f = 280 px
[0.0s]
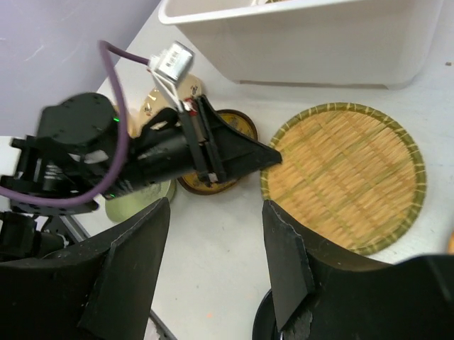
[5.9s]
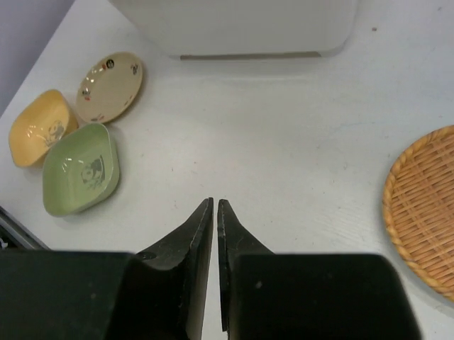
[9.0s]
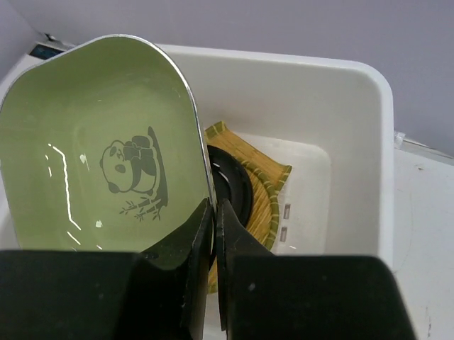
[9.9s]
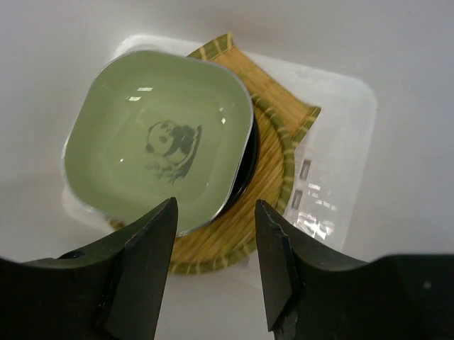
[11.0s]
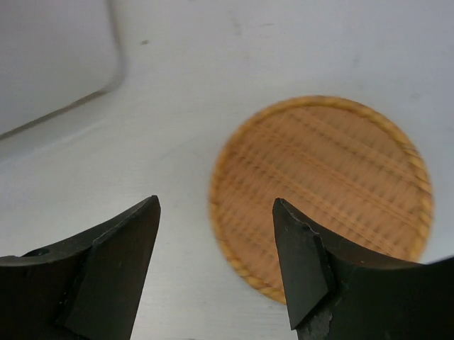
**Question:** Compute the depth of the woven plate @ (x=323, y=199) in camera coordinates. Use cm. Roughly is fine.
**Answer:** 24

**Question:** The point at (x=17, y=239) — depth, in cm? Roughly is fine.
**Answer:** 34

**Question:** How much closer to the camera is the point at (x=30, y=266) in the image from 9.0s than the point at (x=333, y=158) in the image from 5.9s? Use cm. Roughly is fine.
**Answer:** 30

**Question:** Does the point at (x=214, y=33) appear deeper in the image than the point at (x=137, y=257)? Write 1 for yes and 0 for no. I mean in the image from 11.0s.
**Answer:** 1

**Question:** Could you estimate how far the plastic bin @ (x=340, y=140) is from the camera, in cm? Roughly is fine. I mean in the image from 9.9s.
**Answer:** 28

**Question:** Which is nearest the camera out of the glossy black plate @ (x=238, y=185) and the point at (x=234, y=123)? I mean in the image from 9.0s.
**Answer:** glossy black plate @ (x=238, y=185)

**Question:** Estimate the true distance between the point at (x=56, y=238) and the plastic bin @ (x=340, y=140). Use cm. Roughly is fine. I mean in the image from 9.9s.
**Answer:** 29

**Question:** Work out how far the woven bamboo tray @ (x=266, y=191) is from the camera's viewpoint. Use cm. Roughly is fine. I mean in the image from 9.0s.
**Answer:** 34

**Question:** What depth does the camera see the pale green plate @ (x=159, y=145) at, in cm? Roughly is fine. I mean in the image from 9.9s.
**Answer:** 25

